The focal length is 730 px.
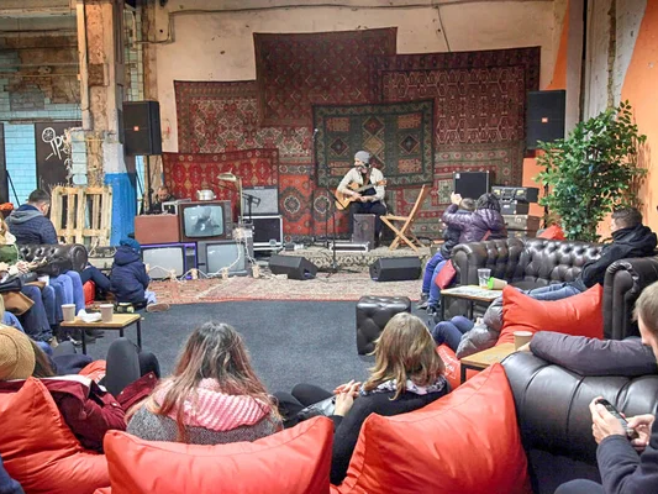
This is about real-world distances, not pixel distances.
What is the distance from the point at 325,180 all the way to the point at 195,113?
231 cm

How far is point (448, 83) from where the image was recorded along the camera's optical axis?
37.0ft

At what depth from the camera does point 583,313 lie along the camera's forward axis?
3.71 meters

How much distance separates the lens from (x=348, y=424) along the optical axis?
245cm

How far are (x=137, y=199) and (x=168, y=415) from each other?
9535mm

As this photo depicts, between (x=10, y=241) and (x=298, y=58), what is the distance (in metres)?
6.16

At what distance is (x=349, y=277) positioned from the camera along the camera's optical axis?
937 centimetres

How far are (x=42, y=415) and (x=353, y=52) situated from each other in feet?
31.7

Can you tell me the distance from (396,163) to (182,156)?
3389 millimetres

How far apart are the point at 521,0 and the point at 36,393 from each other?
409 inches

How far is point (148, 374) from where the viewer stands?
3.36 metres

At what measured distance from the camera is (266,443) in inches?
74.9

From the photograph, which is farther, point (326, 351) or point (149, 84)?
point (149, 84)

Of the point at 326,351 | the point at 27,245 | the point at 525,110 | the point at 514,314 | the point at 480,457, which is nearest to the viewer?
the point at 480,457

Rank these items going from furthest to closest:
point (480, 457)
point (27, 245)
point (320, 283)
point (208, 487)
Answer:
point (320, 283), point (27, 245), point (480, 457), point (208, 487)

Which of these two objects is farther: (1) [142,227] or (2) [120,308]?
(1) [142,227]

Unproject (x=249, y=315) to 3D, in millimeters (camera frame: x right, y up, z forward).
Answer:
(-774, -671, 7154)

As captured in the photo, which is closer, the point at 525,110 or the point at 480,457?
the point at 480,457

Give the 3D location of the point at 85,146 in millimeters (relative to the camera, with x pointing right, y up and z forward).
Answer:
(-3437, 1422, 10279)

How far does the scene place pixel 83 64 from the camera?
10131 mm

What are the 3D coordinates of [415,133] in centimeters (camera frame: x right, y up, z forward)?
(134, 175, 1139)

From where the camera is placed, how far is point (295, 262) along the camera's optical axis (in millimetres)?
9142

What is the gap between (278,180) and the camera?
1161 cm
